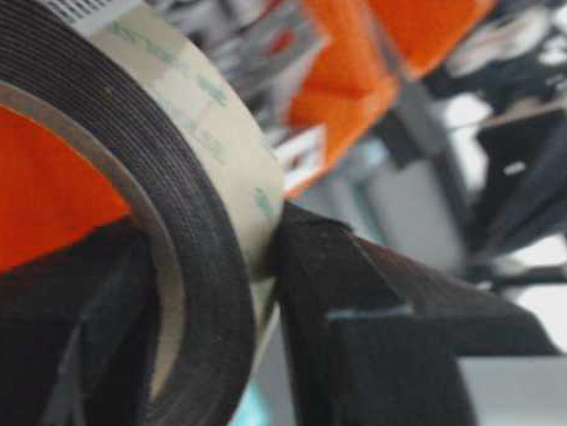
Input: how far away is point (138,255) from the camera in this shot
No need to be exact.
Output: 5 inches
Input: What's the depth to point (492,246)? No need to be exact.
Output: 14 inches
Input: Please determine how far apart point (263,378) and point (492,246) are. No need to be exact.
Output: 13 inches
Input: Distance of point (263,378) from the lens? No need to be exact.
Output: 25 inches
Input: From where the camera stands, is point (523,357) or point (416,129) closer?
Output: point (523,357)
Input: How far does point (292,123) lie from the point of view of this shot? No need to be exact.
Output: 11 inches
